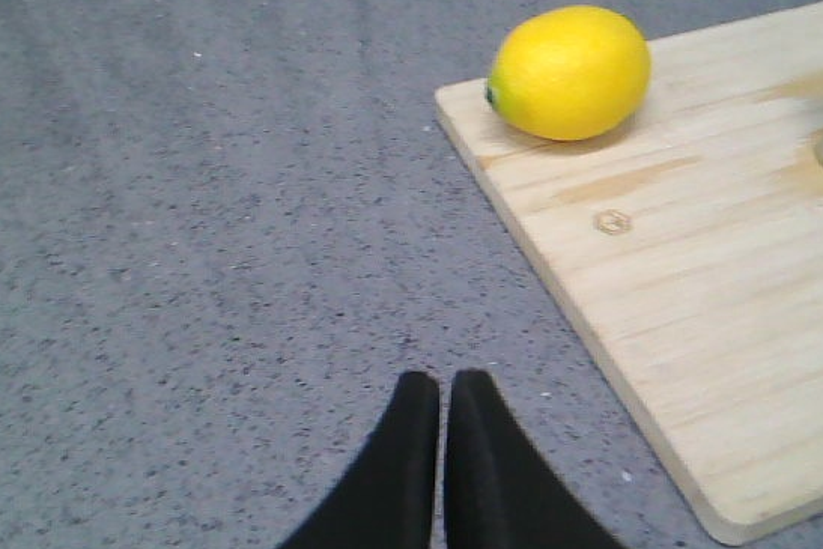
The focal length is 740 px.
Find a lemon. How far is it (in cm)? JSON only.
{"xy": [572, 69], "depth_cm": 34.3}
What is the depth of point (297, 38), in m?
0.512
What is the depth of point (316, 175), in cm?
39.6
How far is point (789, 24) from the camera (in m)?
0.486
